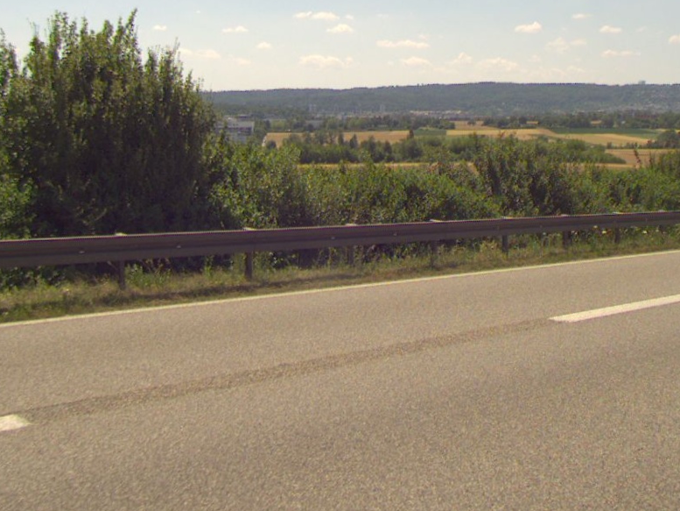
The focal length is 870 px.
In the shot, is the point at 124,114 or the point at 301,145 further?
the point at 301,145

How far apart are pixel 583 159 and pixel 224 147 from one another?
13.5 meters

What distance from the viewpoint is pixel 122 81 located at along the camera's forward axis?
15.0 meters

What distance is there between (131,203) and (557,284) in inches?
276

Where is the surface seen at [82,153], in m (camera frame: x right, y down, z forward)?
(-4.32, -1.64, 14.37)

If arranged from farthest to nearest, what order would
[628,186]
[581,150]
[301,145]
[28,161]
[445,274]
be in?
1. [628,186]
2. [581,150]
3. [301,145]
4. [28,161]
5. [445,274]

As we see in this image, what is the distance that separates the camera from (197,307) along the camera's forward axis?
9.87 m

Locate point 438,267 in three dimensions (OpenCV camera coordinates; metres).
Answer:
(1.52, 0.17, 13.73)

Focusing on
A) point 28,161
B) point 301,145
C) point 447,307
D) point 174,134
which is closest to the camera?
point 447,307

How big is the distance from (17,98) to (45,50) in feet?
4.59

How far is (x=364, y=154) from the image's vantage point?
17.4 meters

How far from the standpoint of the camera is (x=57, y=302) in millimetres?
9604

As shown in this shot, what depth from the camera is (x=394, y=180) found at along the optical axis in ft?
62.8

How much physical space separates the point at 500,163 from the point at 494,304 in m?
14.0

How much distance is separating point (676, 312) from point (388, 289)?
3460mm

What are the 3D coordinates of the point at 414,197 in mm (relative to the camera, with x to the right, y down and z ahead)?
(1629, -1237, 19008)

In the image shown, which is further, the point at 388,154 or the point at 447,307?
the point at 388,154

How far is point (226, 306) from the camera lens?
993cm

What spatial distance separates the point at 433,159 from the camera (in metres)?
22.5

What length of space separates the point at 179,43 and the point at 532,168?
1086cm

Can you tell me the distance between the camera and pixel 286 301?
10.3 m

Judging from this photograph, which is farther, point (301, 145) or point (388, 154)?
point (388, 154)

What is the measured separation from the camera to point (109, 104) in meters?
14.5
